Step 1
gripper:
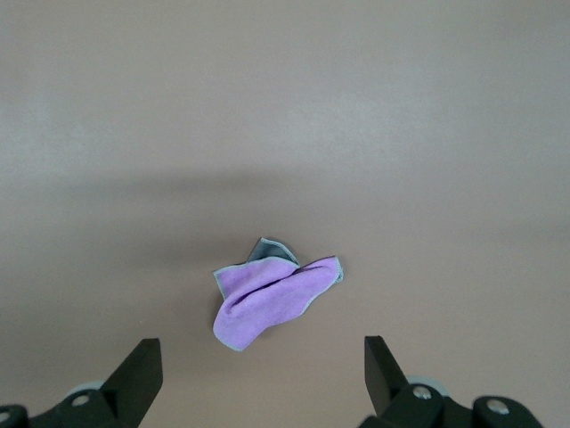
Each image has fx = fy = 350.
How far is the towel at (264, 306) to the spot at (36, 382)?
I get 41.6 cm.
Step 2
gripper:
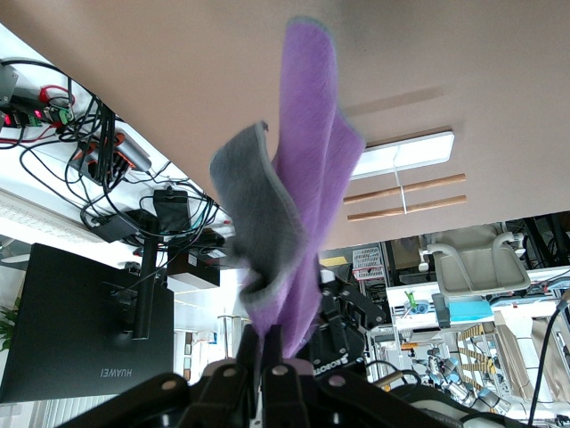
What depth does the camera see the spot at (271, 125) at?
Around 61.9 cm.
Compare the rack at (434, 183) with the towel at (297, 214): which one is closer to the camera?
The towel is closer to the camera.
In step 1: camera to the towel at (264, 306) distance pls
49.0 cm from the camera.
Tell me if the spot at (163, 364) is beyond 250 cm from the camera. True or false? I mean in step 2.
False.
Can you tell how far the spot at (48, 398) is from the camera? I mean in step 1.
About 56.7 cm.
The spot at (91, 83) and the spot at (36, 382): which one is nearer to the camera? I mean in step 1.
The spot at (91, 83) sits closer.
